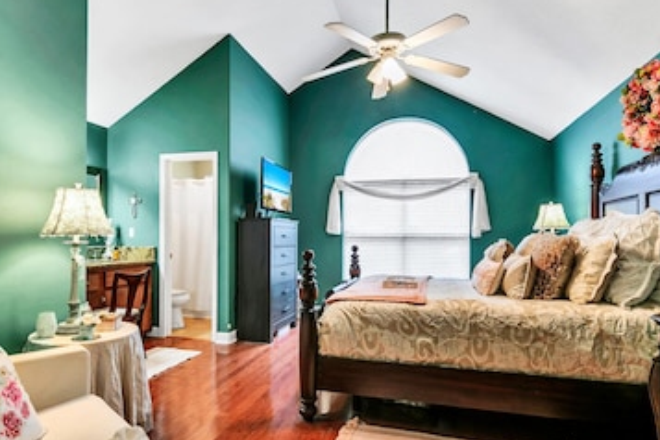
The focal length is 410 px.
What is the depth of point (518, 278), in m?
2.545
